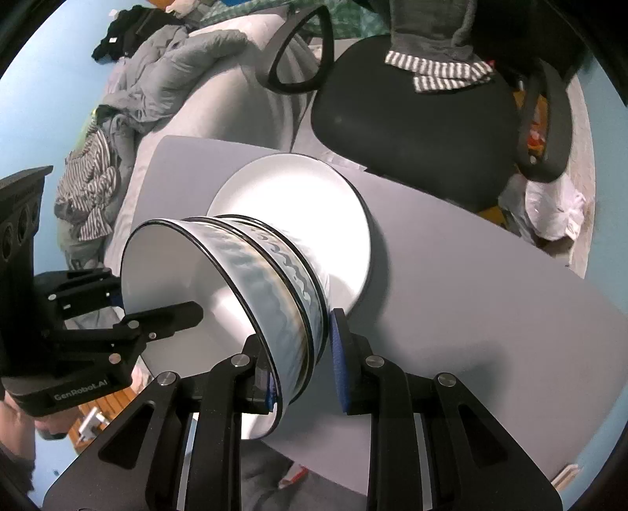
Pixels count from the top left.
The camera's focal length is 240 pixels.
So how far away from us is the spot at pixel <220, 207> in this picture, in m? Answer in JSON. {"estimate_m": 0.228}
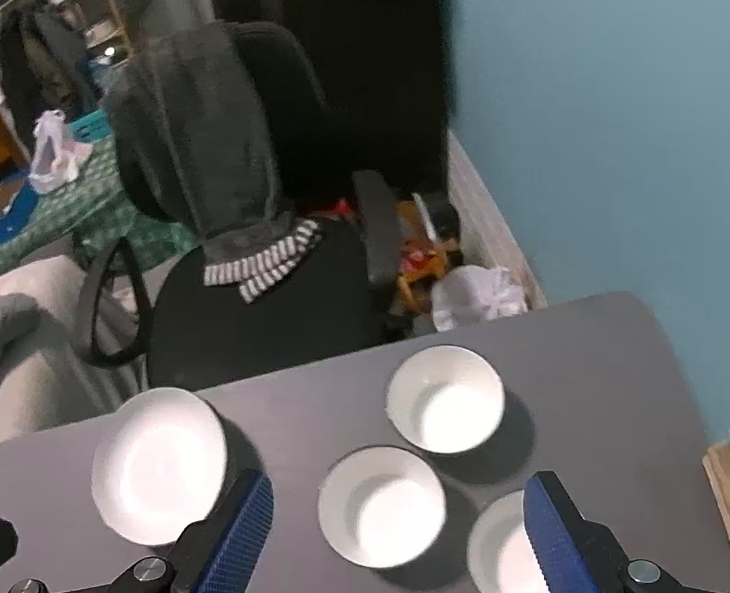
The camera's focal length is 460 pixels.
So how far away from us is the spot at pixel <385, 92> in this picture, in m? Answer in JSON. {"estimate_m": 1.019}
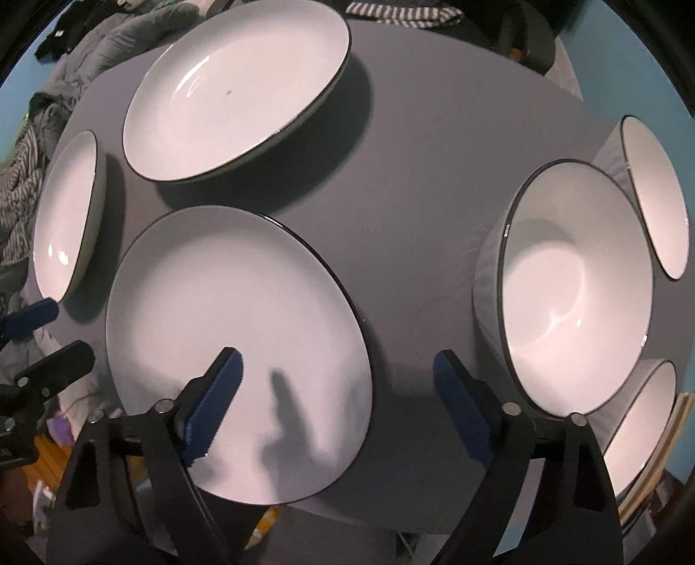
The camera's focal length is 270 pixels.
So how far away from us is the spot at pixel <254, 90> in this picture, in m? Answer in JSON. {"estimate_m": 0.133}
